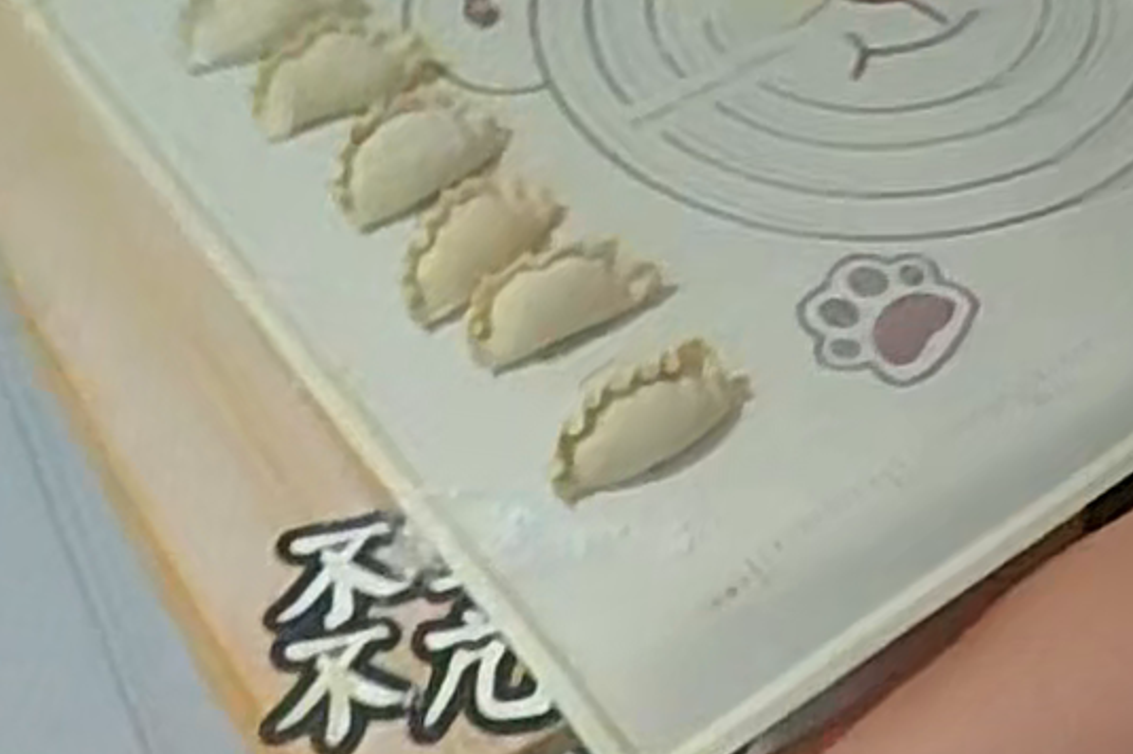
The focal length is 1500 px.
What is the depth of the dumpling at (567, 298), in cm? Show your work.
Endpoints: (475, 358), (655, 267)
Real span ≈ 5.8 cm
Span in the image = √((655 − 475)² + (358 − 267)²) = 202 px
Distance = focal length × real span ÷ span in the image = 1500 × 5.8 ÷ 202 = 43.1 cm
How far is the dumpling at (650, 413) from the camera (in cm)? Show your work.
Endpoints: (551, 474), (747, 381)
Real span ≈ 5.9 cm
Span in the image = √((747 − 551)² + (474 − 381)²) = 217 px
Distance = focal length × real span ÷ span in the image = 1500 × 5.9 ÷ 217 = 40.8 cm
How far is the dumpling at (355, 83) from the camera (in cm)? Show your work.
Endpoints: (254, 118), (412, 40)
Real span ≈ 5.7 cm
Span in the image = √((412 − 254)² + (118 − 40)²) = 176 px
Distance = focal length × real span ÷ span in the image = 1500 × 5.7 ÷ 176 = 48.6 cm
